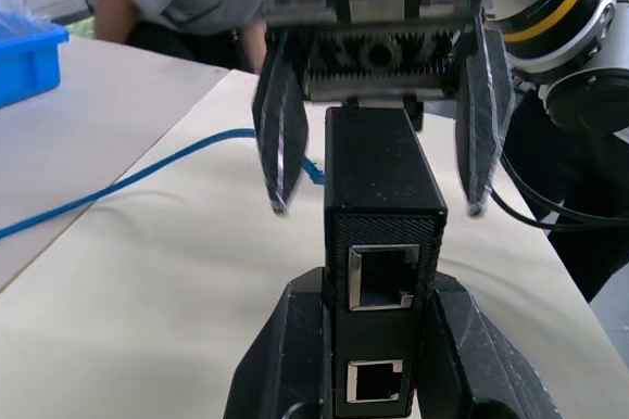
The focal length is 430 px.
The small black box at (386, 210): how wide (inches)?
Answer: Width-wise, the small black box at (386, 210) comes in at 0.7 in.
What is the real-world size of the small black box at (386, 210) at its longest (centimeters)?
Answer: Measured end to end, the small black box at (386, 210) is approximately 6.8 cm.
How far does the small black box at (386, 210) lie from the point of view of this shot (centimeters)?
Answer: The distance between the lens and the small black box at (386, 210) is 6.8 cm.
